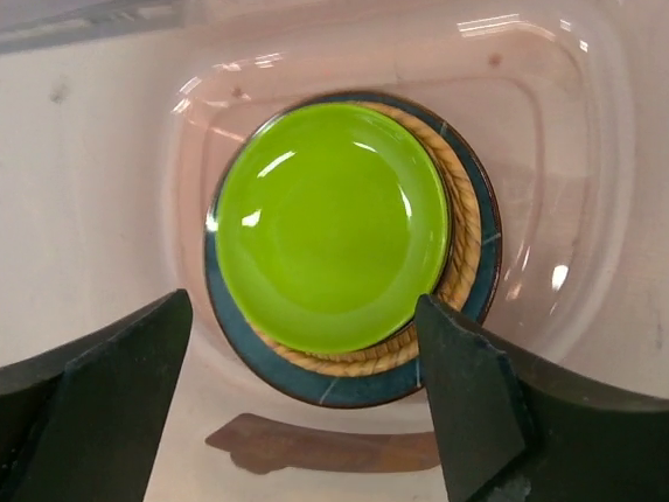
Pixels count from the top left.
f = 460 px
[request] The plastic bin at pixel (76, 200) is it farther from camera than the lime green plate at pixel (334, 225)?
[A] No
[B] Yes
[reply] B
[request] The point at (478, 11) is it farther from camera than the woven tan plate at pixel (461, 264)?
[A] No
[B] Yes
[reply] B
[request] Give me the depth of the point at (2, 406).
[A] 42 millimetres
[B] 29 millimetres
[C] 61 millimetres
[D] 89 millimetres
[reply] C
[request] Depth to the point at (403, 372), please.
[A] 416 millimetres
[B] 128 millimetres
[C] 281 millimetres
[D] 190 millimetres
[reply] C
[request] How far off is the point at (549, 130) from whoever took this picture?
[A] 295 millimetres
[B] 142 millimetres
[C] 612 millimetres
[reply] A
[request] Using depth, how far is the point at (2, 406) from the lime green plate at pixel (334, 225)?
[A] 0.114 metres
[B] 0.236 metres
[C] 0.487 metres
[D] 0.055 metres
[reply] B
